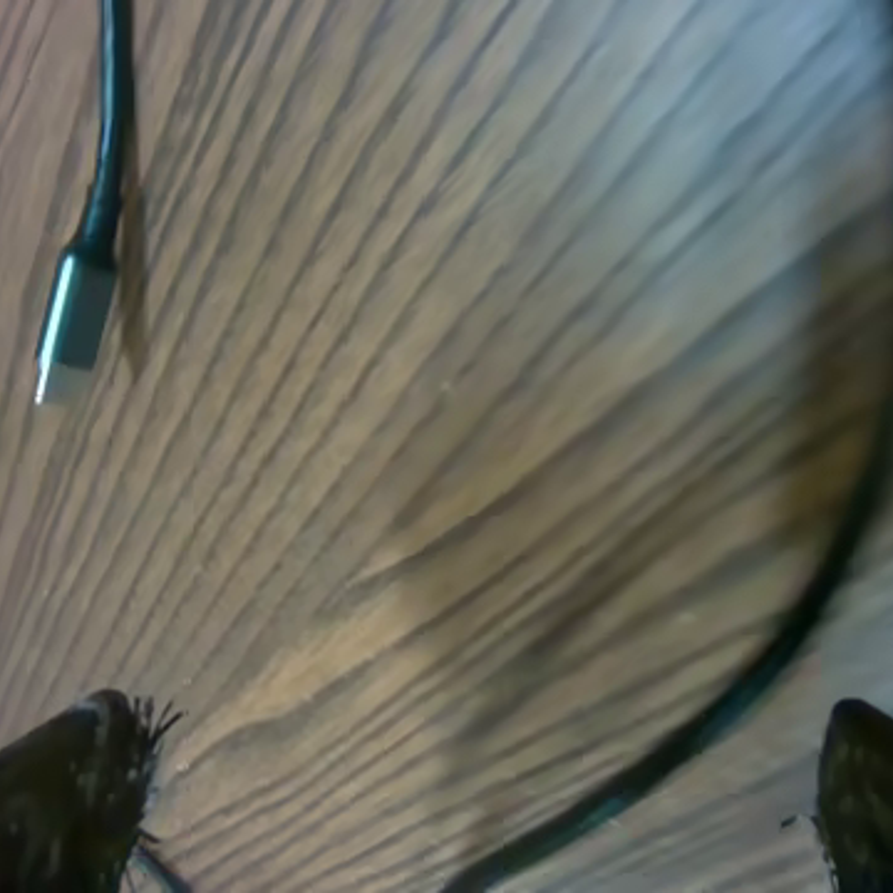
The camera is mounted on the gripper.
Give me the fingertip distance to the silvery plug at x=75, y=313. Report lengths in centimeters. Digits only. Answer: 12.8
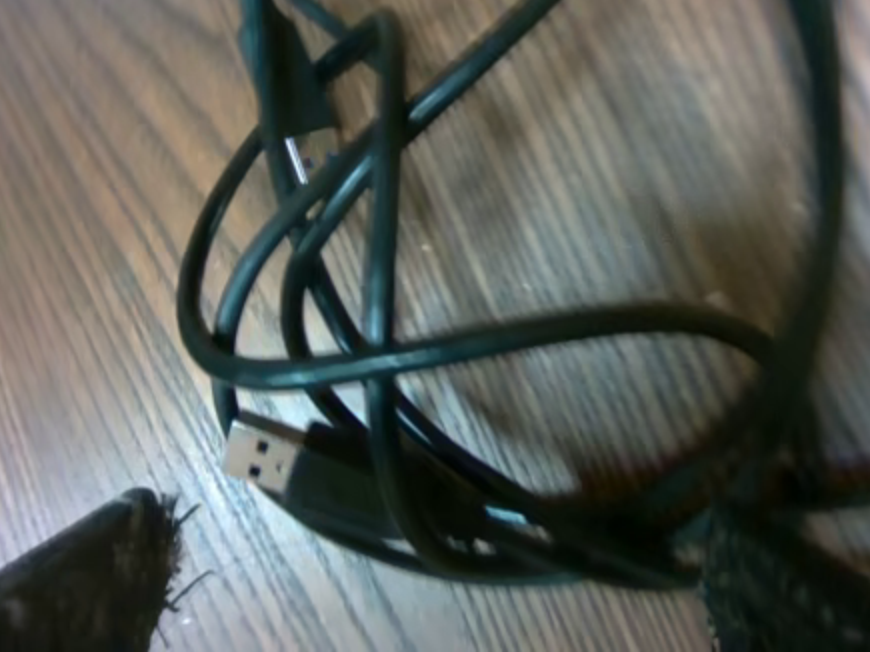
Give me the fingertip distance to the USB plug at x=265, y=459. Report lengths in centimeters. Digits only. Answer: 3.7
